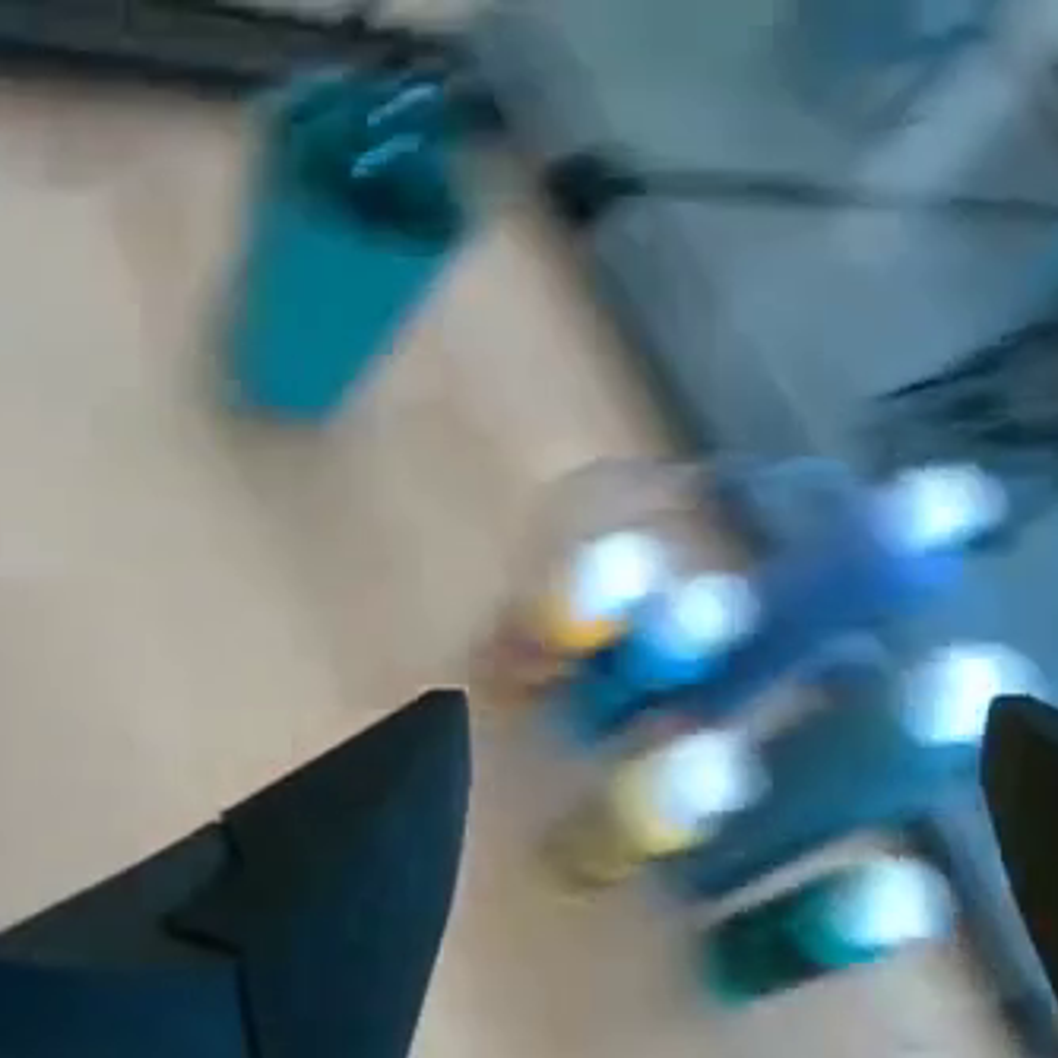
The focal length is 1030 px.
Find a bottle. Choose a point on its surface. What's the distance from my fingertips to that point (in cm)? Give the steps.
Where the fingertips would meet: pixel (741, 737), depth ≈ 10.9 cm
Bottle: pixel (875, 907), depth ≈ 35.2 cm
Forward = object depth − fingertip depth = 35.2 − 10.9 = 24.3 cm
Right of the fingertips ≈ 7.0 cm
Down from the fingertips ≈ 10.0 cm
Total distance = √(forward² + right² + down²) = √(24.3² + 7.0² + 10.0²) = 27.2 cm
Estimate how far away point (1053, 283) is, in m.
2.987
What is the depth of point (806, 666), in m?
0.439
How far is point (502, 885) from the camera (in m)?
0.388
